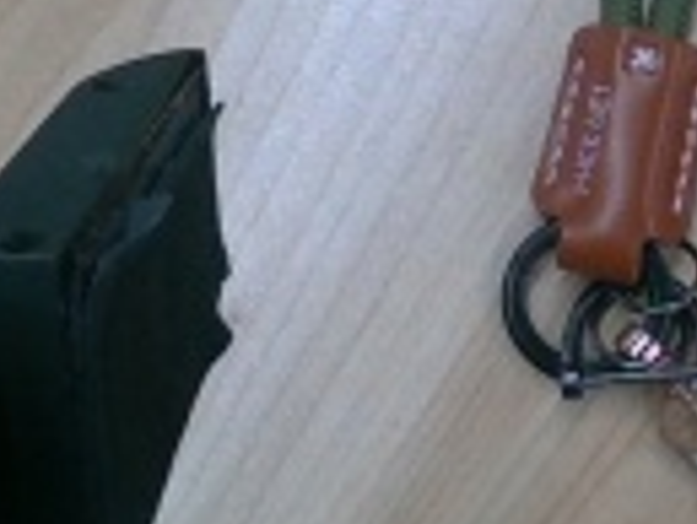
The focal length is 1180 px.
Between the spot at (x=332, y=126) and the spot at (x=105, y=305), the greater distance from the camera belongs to the spot at (x=332, y=126).
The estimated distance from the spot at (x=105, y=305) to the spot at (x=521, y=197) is 125 millimetres.
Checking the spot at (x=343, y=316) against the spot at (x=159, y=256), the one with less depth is the spot at (x=159, y=256).
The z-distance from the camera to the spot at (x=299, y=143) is 206 millimetres.
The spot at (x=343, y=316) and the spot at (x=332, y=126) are 33 millimetres apart.
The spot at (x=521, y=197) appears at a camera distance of 199 millimetres.
